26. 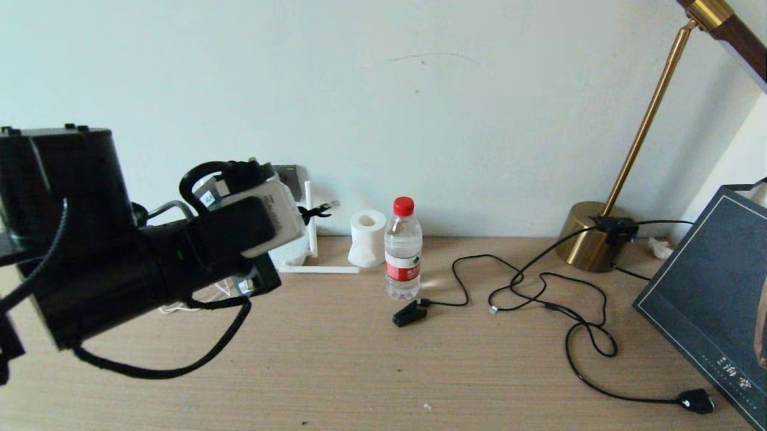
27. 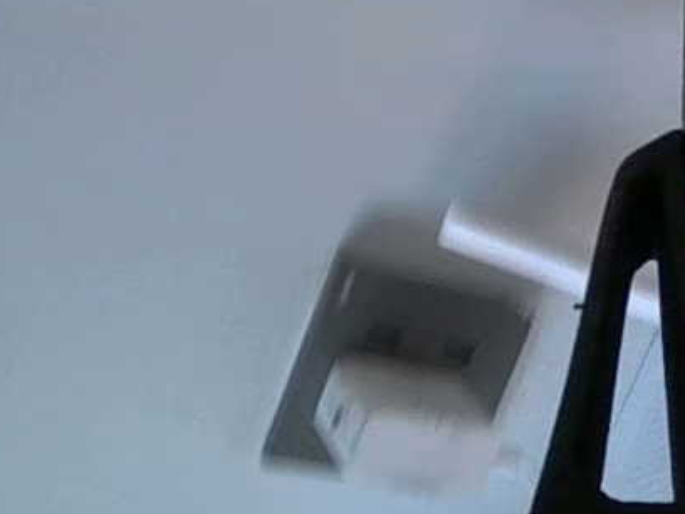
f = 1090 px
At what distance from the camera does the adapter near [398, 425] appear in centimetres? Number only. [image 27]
40.3
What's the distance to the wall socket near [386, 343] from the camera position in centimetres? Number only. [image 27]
43.3
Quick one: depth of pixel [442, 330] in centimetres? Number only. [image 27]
43.8
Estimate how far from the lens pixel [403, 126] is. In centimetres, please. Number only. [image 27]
40.7
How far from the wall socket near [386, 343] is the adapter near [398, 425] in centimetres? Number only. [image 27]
4.1
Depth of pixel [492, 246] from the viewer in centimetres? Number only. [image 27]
39.4
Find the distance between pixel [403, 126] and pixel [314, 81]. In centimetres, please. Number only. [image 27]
3.7
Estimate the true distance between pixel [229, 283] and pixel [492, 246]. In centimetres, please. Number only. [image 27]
9.4
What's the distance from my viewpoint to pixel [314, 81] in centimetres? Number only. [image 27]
39.4
